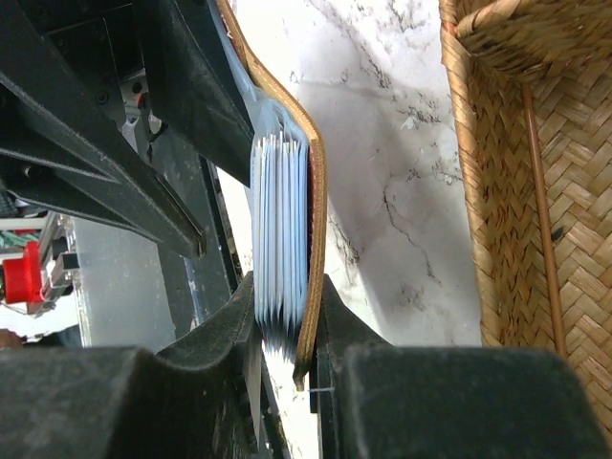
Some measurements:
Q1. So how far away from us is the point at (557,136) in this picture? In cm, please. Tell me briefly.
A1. Looks like 13.7 cm.

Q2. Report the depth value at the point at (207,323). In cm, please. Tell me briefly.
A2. Somewhere near 9.5 cm.

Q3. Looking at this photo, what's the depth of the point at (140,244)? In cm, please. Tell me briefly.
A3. It's about 46.0 cm away.

